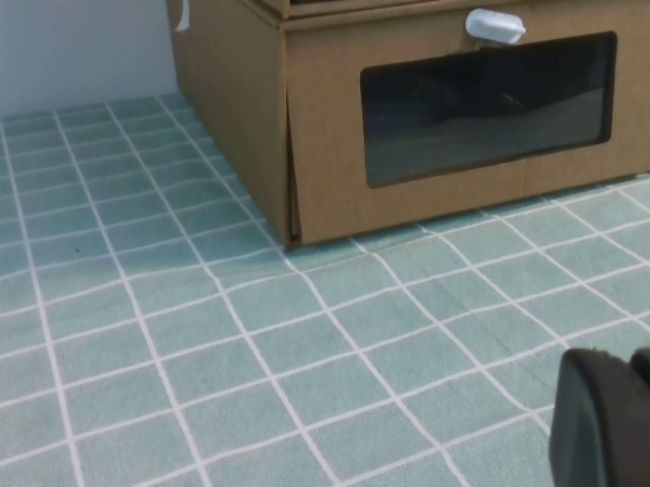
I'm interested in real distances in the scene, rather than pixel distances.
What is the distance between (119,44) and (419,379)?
445 mm

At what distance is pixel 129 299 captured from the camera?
0.420 meters

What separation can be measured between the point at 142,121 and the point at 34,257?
221 mm

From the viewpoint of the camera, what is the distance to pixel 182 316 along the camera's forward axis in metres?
0.405

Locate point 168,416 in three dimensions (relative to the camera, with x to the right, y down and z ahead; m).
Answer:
(-0.070, 0.077, 0.341)

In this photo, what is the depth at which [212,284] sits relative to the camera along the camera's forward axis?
431 millimetres

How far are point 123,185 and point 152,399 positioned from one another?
0.231m

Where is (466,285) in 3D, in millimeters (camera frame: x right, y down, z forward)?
(80, 24, 429)

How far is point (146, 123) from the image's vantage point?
0.641 metres

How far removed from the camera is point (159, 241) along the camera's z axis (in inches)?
18.63

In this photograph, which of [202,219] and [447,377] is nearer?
[447,377]

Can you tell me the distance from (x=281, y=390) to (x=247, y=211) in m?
0.180

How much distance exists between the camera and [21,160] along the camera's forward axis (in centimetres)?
58.0

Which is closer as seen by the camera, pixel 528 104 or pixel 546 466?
pixel 546 466

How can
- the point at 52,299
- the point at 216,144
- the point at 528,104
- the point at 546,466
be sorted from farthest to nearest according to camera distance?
the point at 216,144, the point at 528,104, the point at 52,299, the point at 546,466

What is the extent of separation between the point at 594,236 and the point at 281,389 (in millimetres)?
233

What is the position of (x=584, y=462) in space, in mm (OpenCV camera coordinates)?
(34, 29, 100)

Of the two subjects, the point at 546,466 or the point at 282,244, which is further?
the point at 282,244

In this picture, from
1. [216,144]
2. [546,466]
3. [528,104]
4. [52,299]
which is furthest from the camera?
[216,144]

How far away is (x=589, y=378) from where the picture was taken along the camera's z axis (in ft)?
0.342

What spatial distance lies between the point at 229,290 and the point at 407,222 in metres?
0.128

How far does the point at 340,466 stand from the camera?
12.44 inches

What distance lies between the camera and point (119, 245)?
46.9 centimetres
